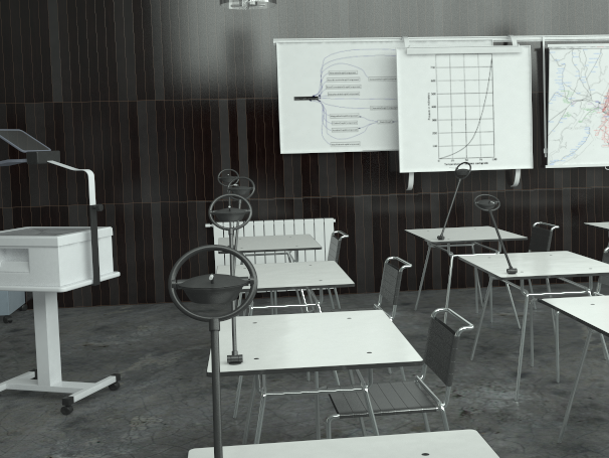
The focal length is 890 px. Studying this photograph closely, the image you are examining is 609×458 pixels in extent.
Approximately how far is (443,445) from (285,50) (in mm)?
5949

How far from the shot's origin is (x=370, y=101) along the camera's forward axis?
25.5 ft

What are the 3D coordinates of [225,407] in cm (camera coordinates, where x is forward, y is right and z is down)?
(474, -41, 93)

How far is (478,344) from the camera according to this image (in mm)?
5890

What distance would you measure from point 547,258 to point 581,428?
4.14 ft

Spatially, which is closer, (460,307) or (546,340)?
(546,340)

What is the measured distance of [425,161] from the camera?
767 centimetres

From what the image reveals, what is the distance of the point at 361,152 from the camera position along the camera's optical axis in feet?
25.7

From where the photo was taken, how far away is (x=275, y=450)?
6.99 ft

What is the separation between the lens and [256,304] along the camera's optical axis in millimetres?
7643

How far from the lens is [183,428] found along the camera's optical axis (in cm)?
442

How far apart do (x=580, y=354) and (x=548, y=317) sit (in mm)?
1155

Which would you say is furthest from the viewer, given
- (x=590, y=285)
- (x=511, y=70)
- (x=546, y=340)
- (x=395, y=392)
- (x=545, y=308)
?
(x=511, y=70)

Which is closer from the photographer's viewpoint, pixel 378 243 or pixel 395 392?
pixel 395 392

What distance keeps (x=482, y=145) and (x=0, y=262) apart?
441cm

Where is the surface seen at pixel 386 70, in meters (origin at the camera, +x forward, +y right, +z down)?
(7.76, 0.72, -1.39)

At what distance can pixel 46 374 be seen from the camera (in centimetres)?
495

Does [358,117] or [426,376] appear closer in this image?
[426,376]

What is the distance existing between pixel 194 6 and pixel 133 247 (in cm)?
213

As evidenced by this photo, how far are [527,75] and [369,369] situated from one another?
527 centimetres

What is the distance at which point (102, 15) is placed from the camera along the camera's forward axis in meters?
7.57

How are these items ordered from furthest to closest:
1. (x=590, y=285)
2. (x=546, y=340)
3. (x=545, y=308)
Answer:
(x=545, y=308) > (x=546, y=340) > (x=590, y=285)

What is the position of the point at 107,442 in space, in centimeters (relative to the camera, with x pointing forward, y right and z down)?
(426, -92, 99)
